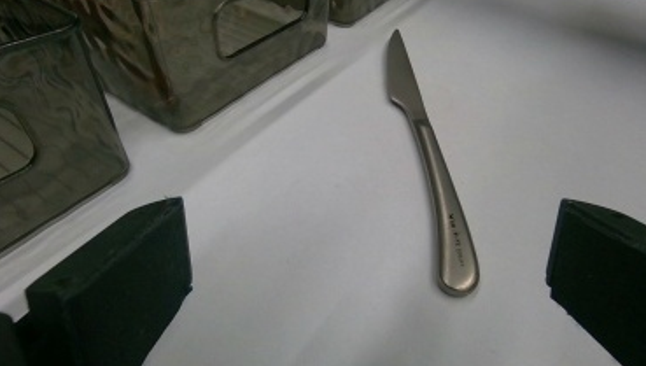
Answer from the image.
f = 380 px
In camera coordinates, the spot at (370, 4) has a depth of thirty-four centimetres.
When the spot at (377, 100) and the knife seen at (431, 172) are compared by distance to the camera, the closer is the knife seen at (431, 172).
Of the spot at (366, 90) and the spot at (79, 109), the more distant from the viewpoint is the spot at (366, 90).
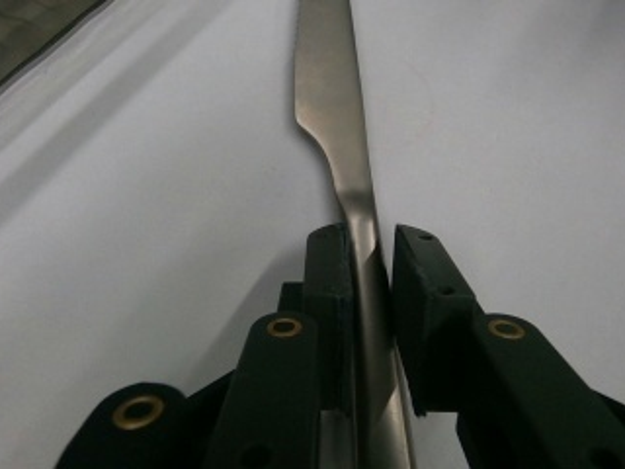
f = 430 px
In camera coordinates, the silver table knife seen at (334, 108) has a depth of eleven centimetres.
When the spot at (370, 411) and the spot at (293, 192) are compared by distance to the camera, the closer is the spot at (370, 411).
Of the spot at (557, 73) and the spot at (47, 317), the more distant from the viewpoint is the spot at (557, 73).
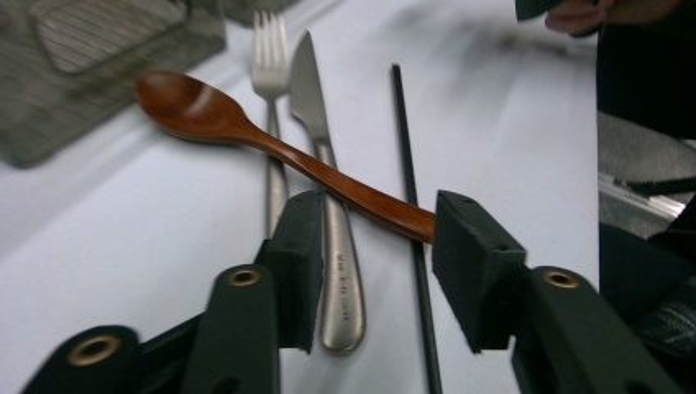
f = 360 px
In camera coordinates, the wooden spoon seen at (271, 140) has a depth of eighteen centimetres.
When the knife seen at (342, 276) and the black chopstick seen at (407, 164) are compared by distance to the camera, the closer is the knife.
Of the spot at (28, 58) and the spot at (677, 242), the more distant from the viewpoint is the spot at (677, 242).
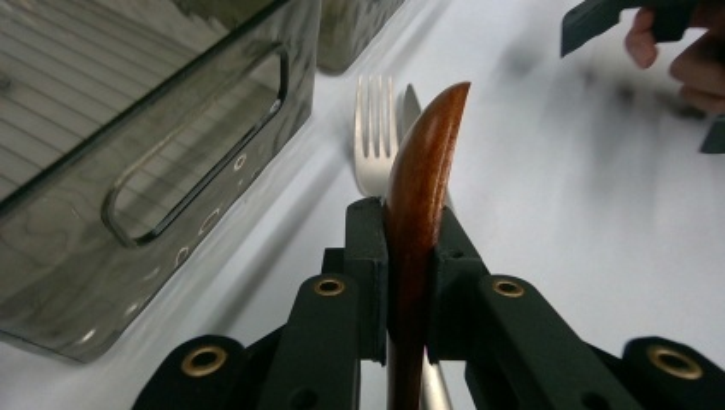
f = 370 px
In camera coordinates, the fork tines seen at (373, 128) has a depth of twenty centimetres.
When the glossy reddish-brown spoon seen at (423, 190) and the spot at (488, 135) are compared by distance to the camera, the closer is the glossy reddish-brown spoon seen at (423, 190).
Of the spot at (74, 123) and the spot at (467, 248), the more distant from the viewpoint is the spot at (74, 123).
